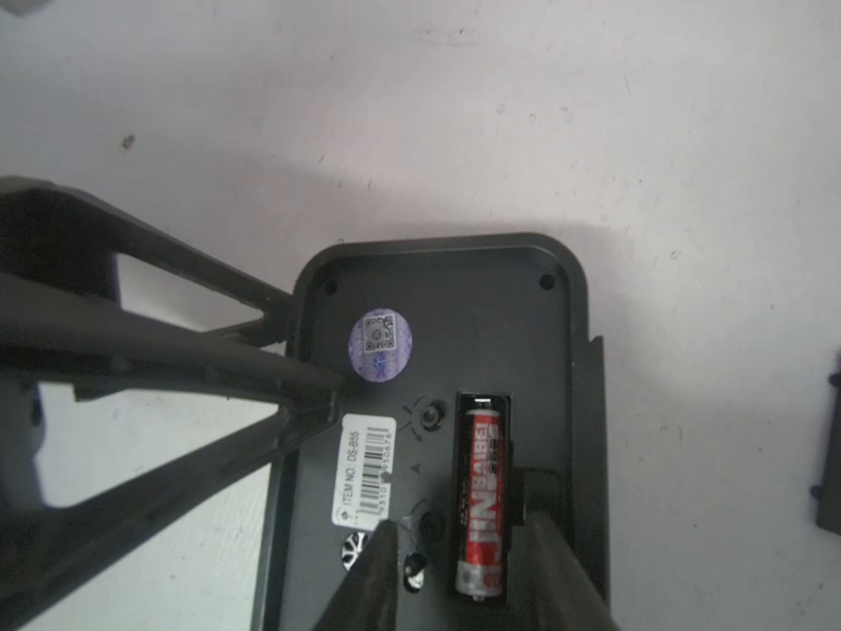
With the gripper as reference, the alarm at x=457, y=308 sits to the right.
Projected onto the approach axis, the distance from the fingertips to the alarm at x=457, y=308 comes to 5.0 centimeters.
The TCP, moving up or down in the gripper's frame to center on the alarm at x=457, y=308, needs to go 3.8 centimeters up.
